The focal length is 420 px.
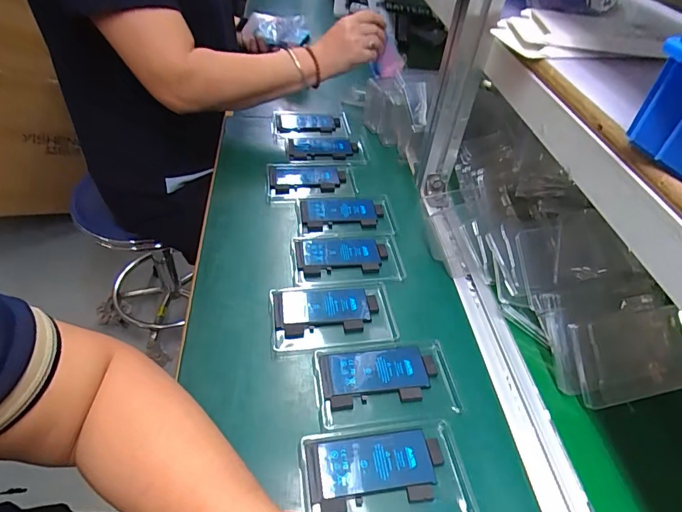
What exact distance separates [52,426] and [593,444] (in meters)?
0.457

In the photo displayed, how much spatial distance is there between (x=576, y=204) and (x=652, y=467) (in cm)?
26.3

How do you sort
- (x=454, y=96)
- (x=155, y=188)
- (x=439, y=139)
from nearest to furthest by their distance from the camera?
1. (x=454, y=96)
2. (x=439, y=139)
3. (x=155, y=188)

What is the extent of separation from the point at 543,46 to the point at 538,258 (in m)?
0.251

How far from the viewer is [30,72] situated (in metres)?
1.163

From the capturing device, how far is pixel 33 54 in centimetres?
113.8

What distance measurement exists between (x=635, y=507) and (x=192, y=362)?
0.434m

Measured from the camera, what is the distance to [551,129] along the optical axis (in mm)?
378

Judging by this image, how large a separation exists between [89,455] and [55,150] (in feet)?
4.192

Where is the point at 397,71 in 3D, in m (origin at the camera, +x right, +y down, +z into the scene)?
(0.091, -0.298, 0.675)

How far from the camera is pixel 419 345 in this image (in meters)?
0.417

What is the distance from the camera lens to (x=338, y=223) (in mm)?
540

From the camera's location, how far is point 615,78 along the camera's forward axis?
437 mm

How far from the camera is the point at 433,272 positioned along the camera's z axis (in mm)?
501

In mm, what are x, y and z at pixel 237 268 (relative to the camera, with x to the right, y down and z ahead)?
(-119, 15, 483)

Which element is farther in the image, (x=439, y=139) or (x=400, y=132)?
(x=400, y=132)

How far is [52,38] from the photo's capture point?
631mm

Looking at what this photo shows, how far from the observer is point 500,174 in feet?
1.851

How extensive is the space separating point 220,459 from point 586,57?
0.476 metres

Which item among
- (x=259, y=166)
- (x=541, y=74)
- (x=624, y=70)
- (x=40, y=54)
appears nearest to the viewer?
(x=541, y=74)

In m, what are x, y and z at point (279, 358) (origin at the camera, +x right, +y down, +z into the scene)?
(-0.059, 0.099, 0.402)

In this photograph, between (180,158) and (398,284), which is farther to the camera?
(180,158)

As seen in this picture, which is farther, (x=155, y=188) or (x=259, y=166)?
(x=155, y=188)
